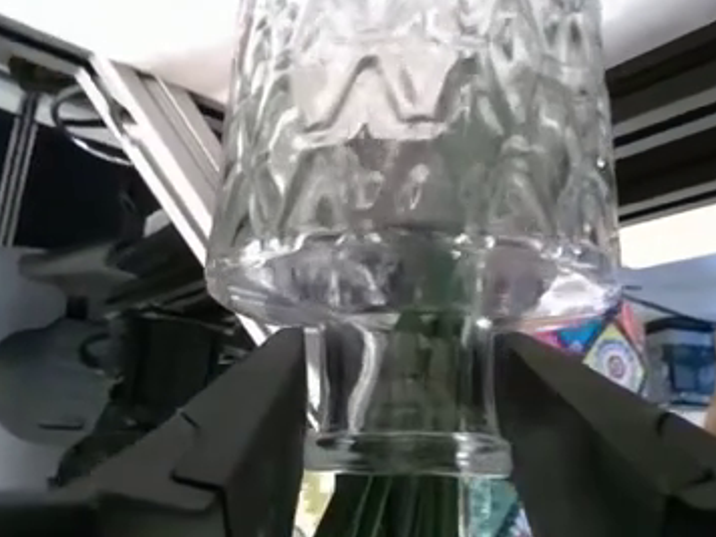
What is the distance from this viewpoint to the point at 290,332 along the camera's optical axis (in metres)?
0.10

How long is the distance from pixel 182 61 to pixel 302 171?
0.11 m

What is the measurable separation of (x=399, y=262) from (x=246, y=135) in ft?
0.11

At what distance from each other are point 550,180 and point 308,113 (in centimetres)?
3.7

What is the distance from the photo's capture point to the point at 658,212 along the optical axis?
24.4cm

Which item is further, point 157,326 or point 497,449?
point 157,326

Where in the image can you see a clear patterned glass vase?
(415, 143)

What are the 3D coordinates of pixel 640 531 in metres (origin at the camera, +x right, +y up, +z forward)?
(0.027, -0.025, 0.064)

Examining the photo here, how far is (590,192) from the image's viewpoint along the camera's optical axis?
100 millimetres

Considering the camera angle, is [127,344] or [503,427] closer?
[503,427]

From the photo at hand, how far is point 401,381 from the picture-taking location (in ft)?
0.32

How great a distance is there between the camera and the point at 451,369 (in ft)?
0.32

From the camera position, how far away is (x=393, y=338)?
0.10 metres

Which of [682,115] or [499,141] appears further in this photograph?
[682,115]

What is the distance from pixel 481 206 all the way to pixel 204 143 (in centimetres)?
12.4

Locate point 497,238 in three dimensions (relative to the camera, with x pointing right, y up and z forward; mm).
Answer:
(20, 4, 92)

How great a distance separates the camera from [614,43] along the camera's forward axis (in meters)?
0.17

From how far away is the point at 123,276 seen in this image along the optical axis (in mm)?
406
